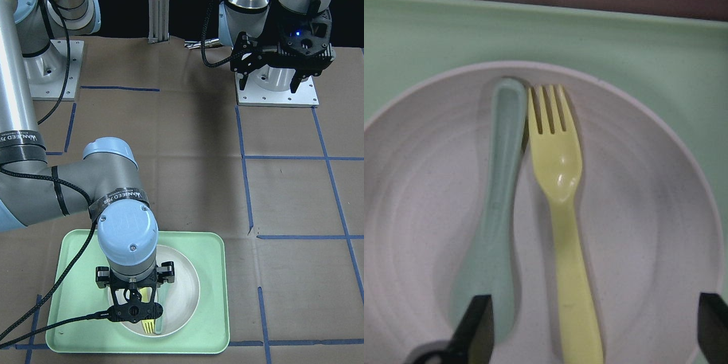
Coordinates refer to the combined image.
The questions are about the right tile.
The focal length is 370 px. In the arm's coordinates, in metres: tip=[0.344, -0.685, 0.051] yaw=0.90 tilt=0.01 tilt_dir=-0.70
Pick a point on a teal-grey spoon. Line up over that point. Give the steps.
Teal-grey spoon: at (494, 220)
Where the gripper would land: (589, 273)
Offset right in the image ≈ -0.051 m
Offset up in the image ≈ 0.029 m
Image right, in the arm's axes = (cos(yaw), sin(yaw)) = (cos(0.90), sin(0.90)) = (0.622, 0.783)
Image up, in the arm's axes = (-sin(yaw), cos(yaw)) = (-0.783, 0.622)
Move = offset right * image right + offset up * image up = -0.051 * (0.622, 0.783) + 0.029 * (-0.783, 0.622) = (-0.054, -0.022) m
New position = tip + move = (0.344, -0.685) + (-0.054, -0.022) = (0.290, -0.707) m
Length of the move = sqrt((-0.054)^2 + (-0.022)^2) = 0.058 m
Lined up before moving (within 0.02 m)? 0.058 >= 0.02, so no
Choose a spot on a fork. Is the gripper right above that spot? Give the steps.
Fork: at (566, 220)
Where the gripper would land: (589, 273)
Offset right in the image ≈ -0.012 m
Offset up in the image ≈ 0.030 m
Image right, in the arm's axes = (cos(yaw), sin(yaw)) = (cos(0.90), sin(0.90)) = (0.622, 0.783)
Image up, in the arm's axes = (-sin(yaw), cos(yaw)) = (-0.783, 0.622)
Move = offset right * image right + offset up * image up = -0.012 * (0.622, 0.783) + 0.030 * (-0.783, 0.622) = (-0.031, 0.009) m
New position = tip + move = (0.344, -0.685) + (-0.031, 0.009) = (0.313, -0.676) m
Length of the move = sqrt((-0.031)^2 + 0.009^2) = 0.032 m
Lined up (within 0.02 m)? 0.032 >= 0.02, so no
